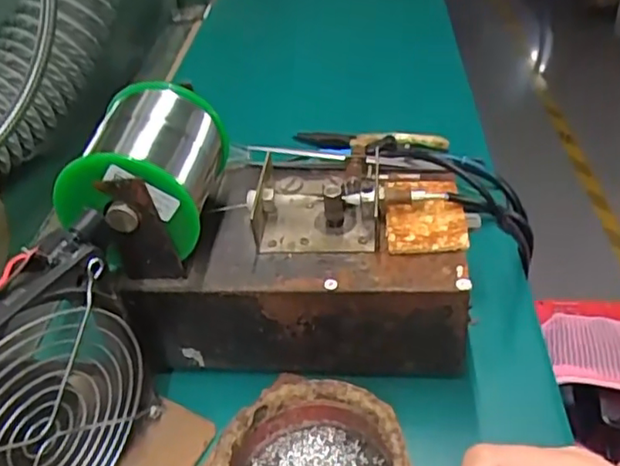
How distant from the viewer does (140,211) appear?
0.285 metres

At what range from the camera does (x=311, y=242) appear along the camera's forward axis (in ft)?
1.058

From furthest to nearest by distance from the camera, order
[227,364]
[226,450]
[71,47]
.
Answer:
[71,47]
[227,364]
[226,450]

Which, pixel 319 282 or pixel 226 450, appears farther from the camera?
pixel 319 282

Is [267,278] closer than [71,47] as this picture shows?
Yes

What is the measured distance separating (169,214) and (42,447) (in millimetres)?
114

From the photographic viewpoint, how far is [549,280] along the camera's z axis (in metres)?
1.609

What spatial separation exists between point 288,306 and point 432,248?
7.9 centimetres

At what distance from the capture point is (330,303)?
0.303 metres

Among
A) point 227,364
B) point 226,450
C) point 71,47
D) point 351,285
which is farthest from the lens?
point 71,47

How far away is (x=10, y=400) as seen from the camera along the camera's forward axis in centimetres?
23.9

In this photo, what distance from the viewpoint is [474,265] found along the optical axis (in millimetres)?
373

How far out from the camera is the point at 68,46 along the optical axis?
1.751ft

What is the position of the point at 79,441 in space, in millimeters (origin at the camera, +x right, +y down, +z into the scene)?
(-104, 94, 275)

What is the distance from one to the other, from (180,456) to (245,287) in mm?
93

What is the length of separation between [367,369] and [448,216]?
0.094 m

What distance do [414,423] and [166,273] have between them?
0.163 metres

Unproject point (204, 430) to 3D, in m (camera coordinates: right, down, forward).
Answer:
(-0.056, 0.104, 0.322)

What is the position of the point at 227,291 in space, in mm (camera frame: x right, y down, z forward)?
(-41, 29, 306)

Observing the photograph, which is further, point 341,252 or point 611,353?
point 611,353

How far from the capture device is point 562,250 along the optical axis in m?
1.572

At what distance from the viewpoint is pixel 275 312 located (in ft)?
1.021
